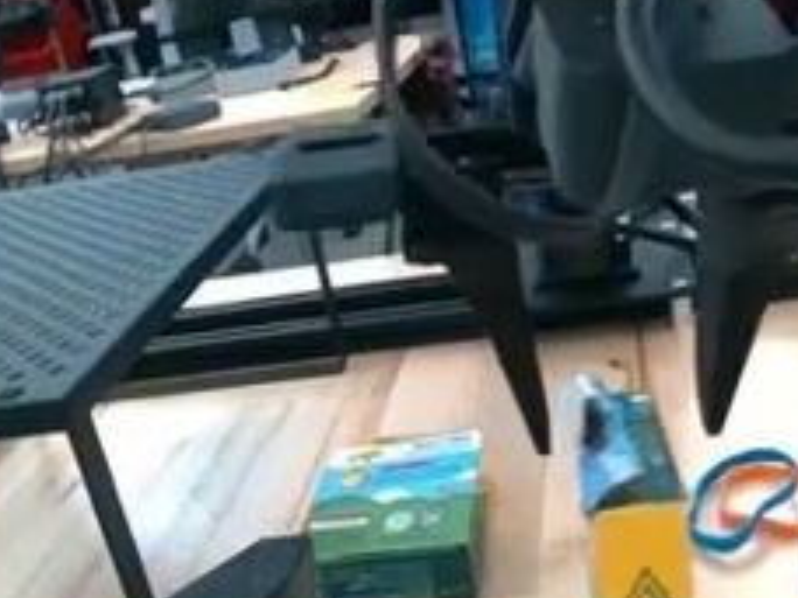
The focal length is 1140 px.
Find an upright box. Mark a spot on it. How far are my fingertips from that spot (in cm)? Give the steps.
Where the fingertips would meet: pixel (569, 594), depth: about 11.0 cm
Upright box: pixel (638, 589), depth: about 32.1 cm
Forward = object depth - fingertip depth = 32.1 - 11.0 = 21.1 cm
Right of the fingertips: about 3.9 cm
Down from the fingertips: about 3.6 cm
Straight-line distance = sqrt(forward^2 + right^2 + down^2) = sqrt(21.1^2 + 3.9^2 + 3.6^2) = 21.8 cm
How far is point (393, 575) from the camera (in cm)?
44.8
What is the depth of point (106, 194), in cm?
60.2
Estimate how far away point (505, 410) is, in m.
0.60
